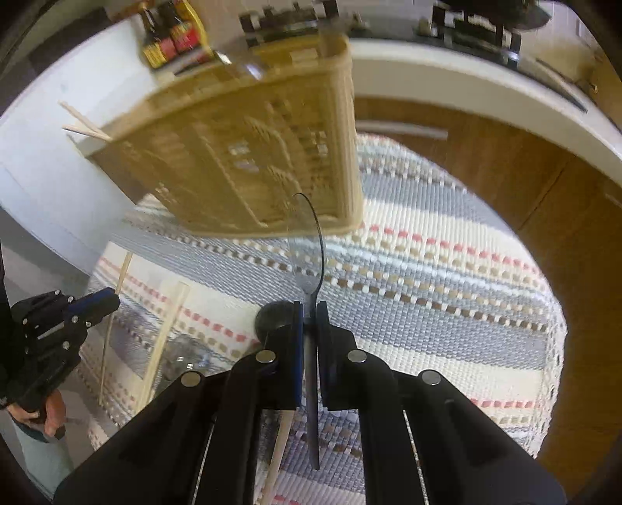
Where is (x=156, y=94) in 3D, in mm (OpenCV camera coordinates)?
(-130, -134, 138)

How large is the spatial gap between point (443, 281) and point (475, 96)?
200 mm

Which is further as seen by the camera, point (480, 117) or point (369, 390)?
point (480, 117)

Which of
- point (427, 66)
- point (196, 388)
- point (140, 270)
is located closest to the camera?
point (196, 388)

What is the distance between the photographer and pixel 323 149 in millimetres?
122

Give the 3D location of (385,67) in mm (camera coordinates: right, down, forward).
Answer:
(75, -183, 176)

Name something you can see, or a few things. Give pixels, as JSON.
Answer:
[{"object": "clear spoon", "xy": [307, 241]}]

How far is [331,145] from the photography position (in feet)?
0.39

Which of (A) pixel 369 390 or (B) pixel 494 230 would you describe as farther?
(B) pixel 494 230

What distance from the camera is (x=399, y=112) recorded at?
0.23 metres

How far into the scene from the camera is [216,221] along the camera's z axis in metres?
0.20

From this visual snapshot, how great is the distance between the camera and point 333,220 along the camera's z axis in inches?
7.21

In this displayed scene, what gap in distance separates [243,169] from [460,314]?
0.595 feet

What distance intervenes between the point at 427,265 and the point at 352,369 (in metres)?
0.13

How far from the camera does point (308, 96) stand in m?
0.09

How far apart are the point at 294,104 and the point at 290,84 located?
11mm

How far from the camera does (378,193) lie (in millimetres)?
210

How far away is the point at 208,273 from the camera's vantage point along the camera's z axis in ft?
0.68
